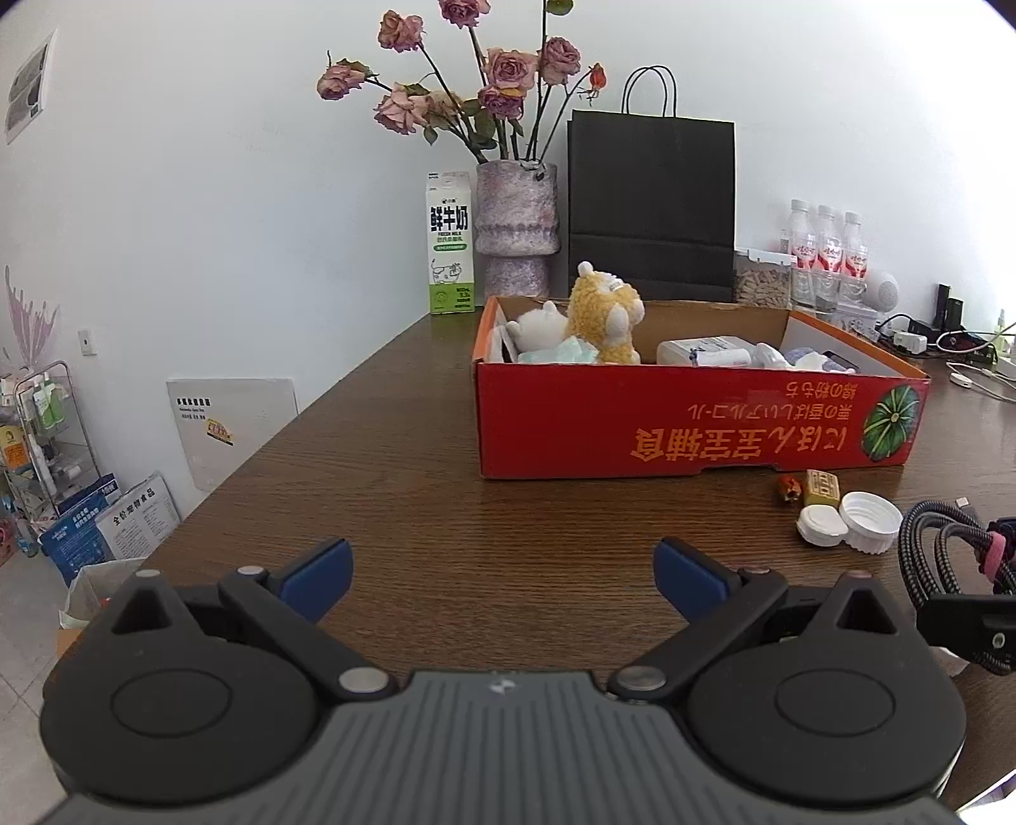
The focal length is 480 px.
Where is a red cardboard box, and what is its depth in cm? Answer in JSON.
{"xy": [545, 419], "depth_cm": 25.8}
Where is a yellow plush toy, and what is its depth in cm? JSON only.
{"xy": [604, 308], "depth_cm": 34.3}
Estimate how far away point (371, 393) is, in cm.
42.2
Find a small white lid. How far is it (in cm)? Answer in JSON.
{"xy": [820, 525], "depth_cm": 20.3}
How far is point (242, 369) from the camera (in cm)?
96.7
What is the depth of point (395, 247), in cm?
81.7
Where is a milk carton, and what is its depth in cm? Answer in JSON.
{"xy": [449, 198], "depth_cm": 68.2}
